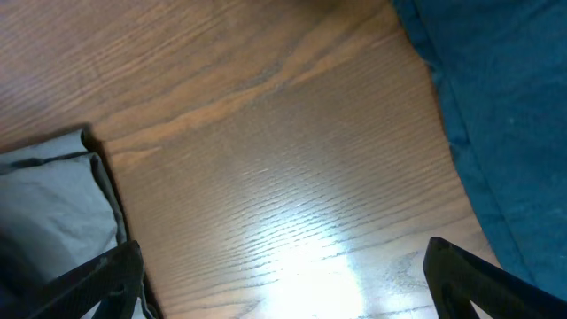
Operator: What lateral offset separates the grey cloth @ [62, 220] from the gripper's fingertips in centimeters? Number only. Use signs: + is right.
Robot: -24.4
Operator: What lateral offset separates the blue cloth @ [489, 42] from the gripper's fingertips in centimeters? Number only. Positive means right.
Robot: 15.5
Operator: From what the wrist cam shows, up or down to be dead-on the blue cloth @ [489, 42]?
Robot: up
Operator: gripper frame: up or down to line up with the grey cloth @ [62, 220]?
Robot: down
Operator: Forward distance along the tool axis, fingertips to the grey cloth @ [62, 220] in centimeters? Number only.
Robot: 18.5
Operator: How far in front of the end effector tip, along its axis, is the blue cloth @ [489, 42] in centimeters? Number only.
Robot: 15.9
